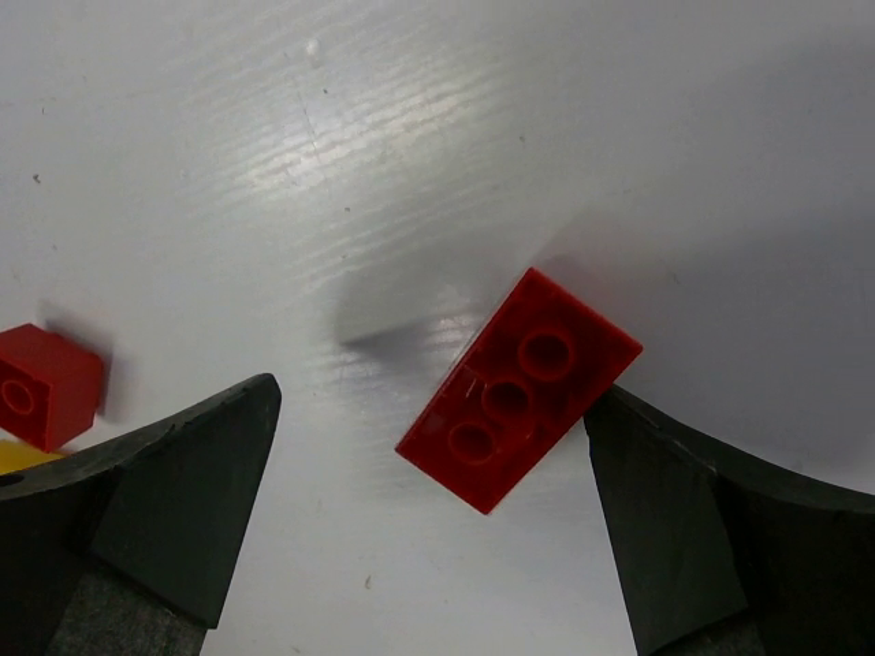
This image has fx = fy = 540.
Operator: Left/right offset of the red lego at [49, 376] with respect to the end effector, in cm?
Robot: Looks like 12.6 centimetres left.
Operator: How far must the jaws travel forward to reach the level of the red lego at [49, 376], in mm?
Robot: About 16 millimetres.
